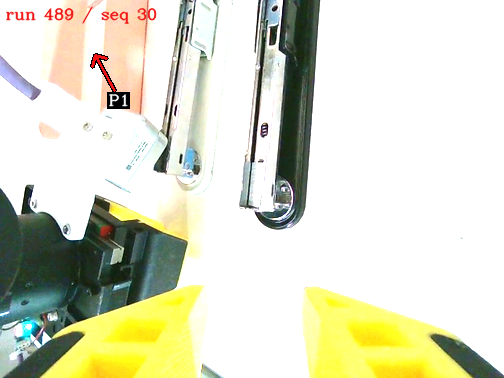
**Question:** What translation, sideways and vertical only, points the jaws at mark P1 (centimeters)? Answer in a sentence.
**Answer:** Lining the jaws up with mark P1 requires a translation of 17.8 cm to the left and 5.2 cm up.

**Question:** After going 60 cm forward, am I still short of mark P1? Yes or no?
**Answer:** No.

